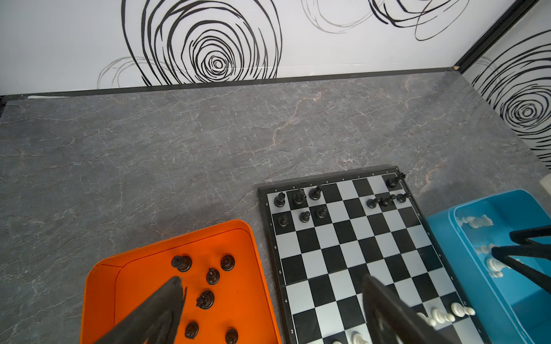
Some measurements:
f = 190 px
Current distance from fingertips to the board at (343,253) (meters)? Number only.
0.234
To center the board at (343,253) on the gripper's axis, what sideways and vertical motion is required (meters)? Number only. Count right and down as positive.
[0.108, 0.143]
